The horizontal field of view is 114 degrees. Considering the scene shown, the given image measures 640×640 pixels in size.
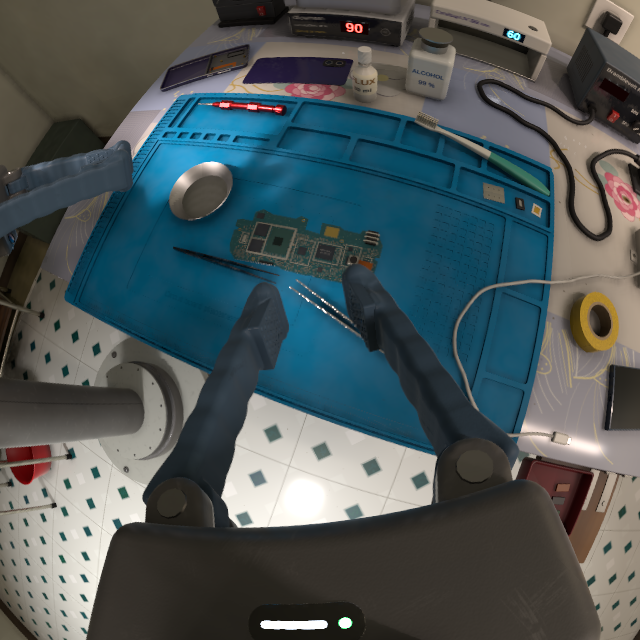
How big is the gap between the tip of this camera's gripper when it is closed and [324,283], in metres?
0.127

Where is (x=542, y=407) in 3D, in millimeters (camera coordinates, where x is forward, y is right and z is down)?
(254, 217, 85)

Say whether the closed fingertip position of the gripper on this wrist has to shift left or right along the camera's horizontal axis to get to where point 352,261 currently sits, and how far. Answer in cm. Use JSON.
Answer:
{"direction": "right", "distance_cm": 3.3}

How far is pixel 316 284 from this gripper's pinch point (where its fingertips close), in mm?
127

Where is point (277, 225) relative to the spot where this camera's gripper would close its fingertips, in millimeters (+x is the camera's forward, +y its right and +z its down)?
(140, -40, -85)

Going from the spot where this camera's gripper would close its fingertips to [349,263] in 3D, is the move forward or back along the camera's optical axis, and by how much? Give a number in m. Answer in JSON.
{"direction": "forward", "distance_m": 0.119}

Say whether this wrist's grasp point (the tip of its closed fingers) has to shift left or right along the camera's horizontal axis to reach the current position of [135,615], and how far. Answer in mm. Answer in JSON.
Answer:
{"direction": "left", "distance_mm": 32}

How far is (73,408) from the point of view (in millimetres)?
582

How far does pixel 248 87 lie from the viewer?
38.1cm

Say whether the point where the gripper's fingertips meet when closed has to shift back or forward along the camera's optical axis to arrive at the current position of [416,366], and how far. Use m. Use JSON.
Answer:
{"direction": "back", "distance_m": 0.074}

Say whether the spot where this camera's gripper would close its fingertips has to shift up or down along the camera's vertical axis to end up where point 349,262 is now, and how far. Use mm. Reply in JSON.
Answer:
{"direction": "up", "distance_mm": 43}

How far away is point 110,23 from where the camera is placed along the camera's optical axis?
0.555 m

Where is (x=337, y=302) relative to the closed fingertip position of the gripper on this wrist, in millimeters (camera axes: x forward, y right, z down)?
(118, 19, -5)

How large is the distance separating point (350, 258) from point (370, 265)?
0.065ft

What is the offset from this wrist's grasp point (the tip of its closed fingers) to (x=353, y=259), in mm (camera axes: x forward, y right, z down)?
(117, 34, -45)

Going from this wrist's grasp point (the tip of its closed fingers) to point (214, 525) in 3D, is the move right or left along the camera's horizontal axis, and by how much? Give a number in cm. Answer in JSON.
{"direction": "left", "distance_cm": 2.4}

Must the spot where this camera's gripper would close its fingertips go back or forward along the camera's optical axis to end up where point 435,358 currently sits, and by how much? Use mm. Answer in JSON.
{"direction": "back", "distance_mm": 74}

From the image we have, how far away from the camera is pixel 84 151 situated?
4.067ft
